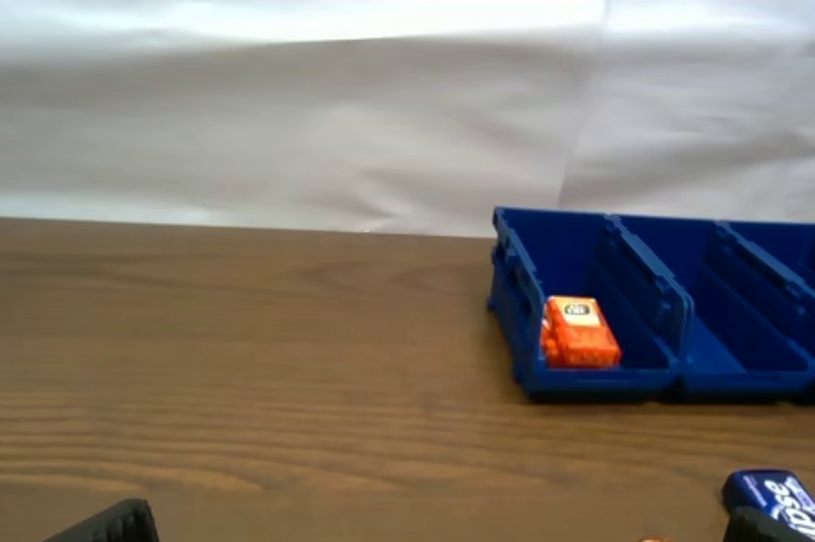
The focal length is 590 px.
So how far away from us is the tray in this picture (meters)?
0.463
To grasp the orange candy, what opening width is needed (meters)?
0.047
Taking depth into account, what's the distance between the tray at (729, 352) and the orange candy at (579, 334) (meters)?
0.157
